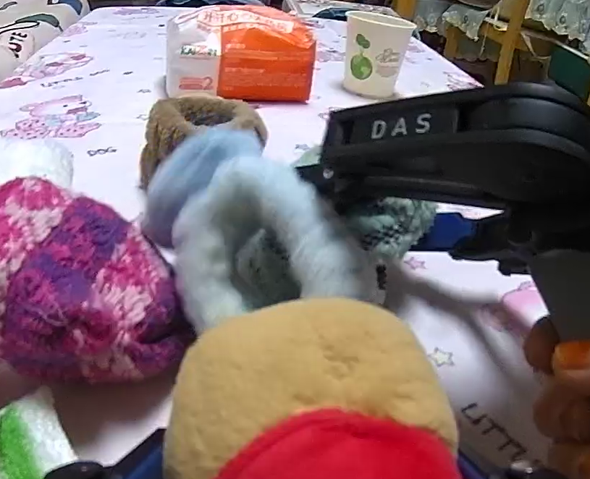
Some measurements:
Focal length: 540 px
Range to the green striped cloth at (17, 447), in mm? approximately 117 mm
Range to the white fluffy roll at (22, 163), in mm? approximately 194 mm
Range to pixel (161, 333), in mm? approximately 157 mm
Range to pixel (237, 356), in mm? approximately 106 mm
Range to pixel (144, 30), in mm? approximately 655 mm
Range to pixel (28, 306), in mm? approximately 129 mm
